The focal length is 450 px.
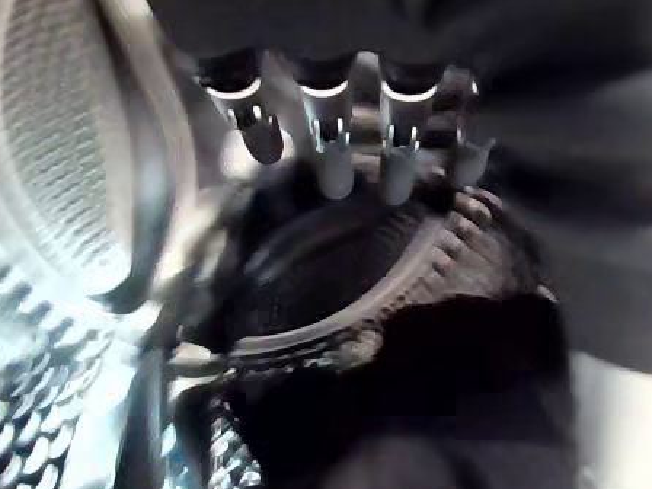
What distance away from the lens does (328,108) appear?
0.149 m

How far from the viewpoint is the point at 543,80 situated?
64 mm

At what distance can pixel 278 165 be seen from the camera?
281mm

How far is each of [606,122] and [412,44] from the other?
0.031 metres

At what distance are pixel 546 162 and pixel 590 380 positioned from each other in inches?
1.63

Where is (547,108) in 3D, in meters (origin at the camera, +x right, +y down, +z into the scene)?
(0.032, -0.020, 0.065)

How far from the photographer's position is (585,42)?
5.5 cm

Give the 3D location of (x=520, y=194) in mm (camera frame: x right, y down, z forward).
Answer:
(31, -8, 70)

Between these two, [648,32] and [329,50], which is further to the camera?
[329,50]

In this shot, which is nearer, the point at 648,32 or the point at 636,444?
the point at 648,32

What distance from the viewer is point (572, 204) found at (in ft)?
0.216

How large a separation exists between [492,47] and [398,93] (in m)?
0.073

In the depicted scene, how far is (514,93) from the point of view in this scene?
0.222 feet

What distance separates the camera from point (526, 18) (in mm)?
56

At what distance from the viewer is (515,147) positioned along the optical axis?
68mm

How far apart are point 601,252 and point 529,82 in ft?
0.091

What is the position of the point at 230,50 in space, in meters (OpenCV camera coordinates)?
(-0.018, -0.037, 0.094)

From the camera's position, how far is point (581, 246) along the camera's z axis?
6.8 centimetres

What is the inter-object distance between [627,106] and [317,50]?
0.163 ft
